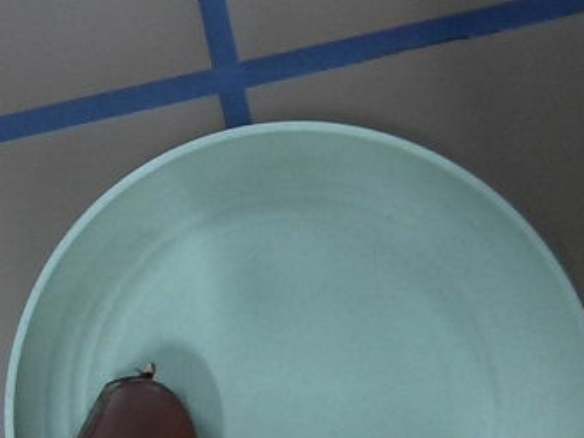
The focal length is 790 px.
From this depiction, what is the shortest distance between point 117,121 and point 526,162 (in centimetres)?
15.0

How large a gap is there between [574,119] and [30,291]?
20.8cm

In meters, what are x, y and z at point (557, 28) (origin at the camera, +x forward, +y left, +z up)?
(0.297, -0.095, 0.068)

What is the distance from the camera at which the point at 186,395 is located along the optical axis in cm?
28.3

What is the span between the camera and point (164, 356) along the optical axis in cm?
28.4

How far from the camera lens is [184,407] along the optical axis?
258 mm

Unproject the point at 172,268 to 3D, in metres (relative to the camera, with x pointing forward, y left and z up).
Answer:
(0.286, 0.043, -0.018)

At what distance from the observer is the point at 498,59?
0.30 meters

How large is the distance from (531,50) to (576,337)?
0.10 meters

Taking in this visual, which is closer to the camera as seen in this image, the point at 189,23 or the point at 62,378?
the point at 62,378

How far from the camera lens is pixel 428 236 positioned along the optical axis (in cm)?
28.4

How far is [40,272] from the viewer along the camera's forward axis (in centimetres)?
29.0

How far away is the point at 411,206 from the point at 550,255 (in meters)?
0.05

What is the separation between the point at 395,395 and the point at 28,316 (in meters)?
0.13

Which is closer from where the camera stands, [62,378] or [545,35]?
[62,378]

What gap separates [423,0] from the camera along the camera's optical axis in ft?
0.97

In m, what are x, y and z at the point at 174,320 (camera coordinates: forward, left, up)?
(0.285, 0.043, -0.037)

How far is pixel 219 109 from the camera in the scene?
0.966 ft

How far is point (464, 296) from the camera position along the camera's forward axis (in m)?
0.28

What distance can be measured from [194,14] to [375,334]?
135 mm
